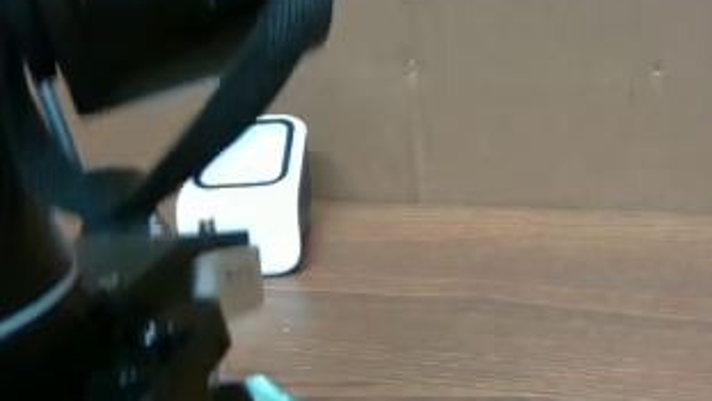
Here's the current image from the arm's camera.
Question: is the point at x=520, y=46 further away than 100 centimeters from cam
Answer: No

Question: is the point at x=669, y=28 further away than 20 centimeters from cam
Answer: Yes

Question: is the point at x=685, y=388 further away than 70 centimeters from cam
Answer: No

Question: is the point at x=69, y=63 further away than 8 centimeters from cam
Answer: Yes

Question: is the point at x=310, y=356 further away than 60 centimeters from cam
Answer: No

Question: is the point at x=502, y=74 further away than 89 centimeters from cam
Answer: No

